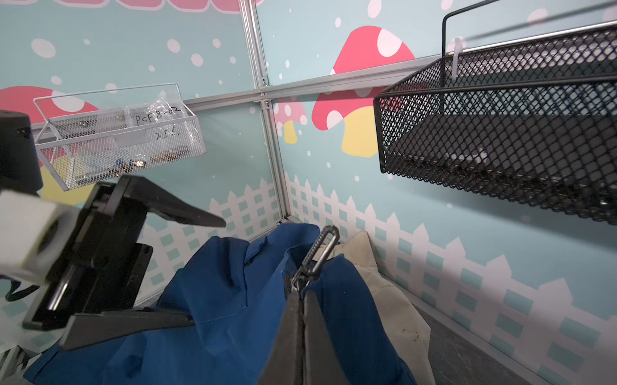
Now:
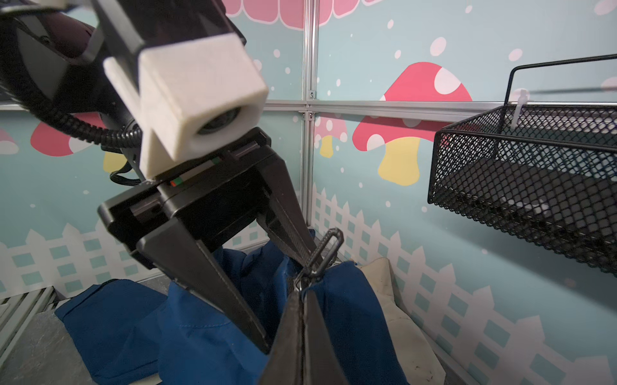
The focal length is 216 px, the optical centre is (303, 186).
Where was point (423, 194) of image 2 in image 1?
hidden
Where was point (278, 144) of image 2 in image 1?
[240, 140]
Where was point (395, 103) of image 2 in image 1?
[344, 74]
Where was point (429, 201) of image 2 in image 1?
[382, 170]
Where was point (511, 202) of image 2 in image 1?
[454, 157]
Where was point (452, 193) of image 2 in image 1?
[401, 158]
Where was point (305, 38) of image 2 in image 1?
[244, 22]
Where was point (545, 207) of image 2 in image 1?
[484, 155]
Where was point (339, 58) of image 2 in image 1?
[282, 37]
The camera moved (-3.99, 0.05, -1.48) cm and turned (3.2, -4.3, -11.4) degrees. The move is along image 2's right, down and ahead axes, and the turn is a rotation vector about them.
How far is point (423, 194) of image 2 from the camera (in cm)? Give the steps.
Same point in image 1: hidden, so can't triangulate
Estimated depth ≈ 45.3 cm
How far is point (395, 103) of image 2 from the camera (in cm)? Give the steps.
Same point in image 1: (344, 74)
Lens distortion: small, but non-square pixels can throw off triangulation
Estimated depth ≈ 43.2 cm
